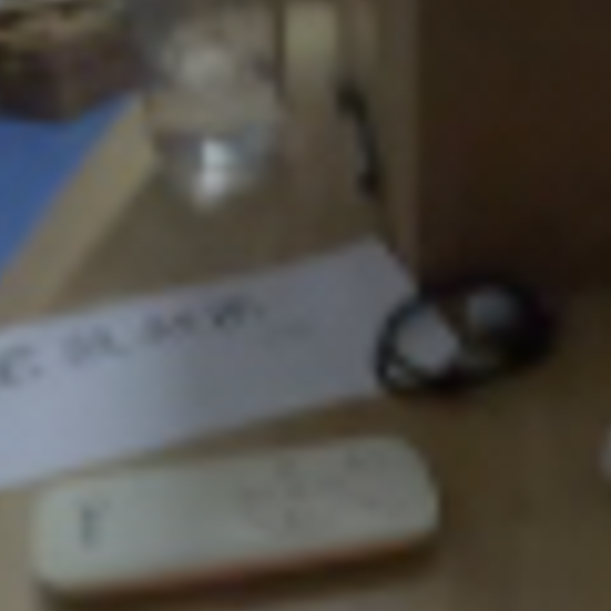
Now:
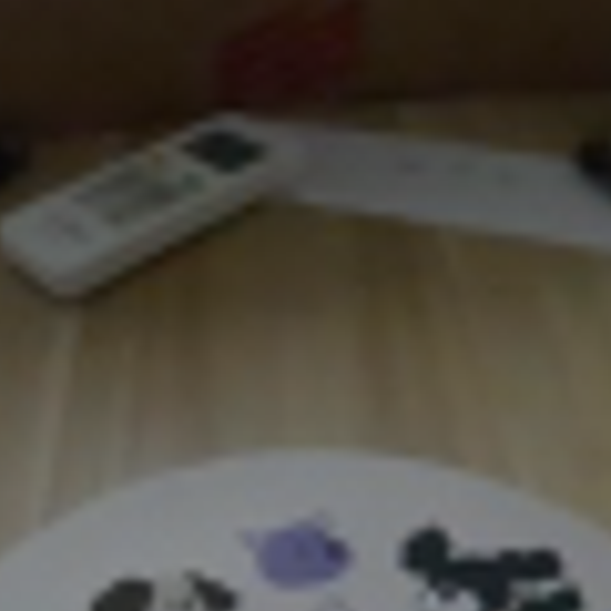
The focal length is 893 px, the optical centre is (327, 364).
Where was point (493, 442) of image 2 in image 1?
out of view
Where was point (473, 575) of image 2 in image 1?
out of view
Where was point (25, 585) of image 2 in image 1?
out of view
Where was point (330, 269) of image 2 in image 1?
out of view
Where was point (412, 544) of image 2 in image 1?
out of view
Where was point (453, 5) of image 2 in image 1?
out of view
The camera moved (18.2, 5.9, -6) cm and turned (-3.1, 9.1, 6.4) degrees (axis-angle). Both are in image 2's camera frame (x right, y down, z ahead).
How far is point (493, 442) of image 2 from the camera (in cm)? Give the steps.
In image 1: out of view, so can't triangulate
Depth by eye ≈ 27.9 cm
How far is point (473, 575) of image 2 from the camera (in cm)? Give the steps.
In image 1: out of view, so can't triangulate
Depth by eye ≈ 23.5 cm
